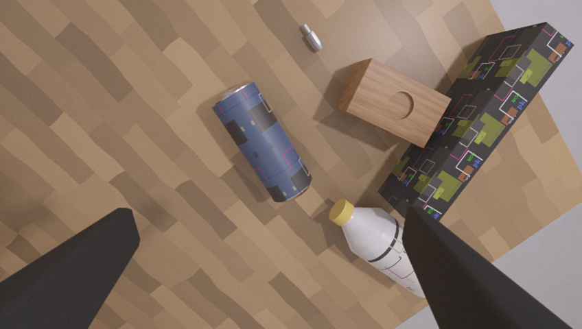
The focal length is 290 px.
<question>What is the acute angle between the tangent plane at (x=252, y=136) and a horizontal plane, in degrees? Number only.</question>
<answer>7</answer>
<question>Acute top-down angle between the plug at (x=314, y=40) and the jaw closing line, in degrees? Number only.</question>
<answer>54</answer>
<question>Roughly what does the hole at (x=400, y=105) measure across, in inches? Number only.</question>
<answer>1.1</answer>
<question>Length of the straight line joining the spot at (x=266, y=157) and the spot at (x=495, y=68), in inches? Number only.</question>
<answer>9.7</answer>
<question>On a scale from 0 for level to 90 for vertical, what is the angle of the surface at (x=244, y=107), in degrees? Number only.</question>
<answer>13</answer>
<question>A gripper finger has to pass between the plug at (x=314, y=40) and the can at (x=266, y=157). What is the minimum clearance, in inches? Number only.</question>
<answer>3.0</answer>
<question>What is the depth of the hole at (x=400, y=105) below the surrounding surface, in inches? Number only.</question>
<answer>0.2</answer>
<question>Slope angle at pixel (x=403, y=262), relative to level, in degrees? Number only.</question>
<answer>0</answer>
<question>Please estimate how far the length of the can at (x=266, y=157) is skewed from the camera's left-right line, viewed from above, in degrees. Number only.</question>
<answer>59</answer>
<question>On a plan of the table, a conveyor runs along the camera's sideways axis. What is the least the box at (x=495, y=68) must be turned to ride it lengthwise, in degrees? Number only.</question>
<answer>59</answer>
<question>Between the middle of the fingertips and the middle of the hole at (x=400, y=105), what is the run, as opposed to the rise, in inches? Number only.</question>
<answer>5.3</answer>
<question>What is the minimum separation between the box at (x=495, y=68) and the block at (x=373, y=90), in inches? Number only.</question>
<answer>0.5</answer>
